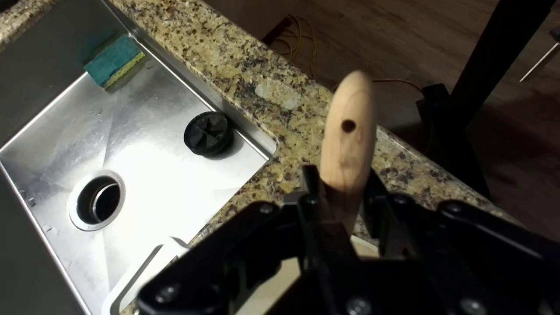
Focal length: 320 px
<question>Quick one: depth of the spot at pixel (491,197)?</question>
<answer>The depth is 103.0 cm.</answer>
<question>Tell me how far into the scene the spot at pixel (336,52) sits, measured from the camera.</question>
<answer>Around 138.1 cm.</answer>
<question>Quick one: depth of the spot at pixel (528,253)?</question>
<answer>It's about 9.7 cm away.</answer>
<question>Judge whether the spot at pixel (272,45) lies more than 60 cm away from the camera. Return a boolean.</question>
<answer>true</answer>
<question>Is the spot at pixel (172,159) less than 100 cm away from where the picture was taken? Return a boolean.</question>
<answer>true</answer>
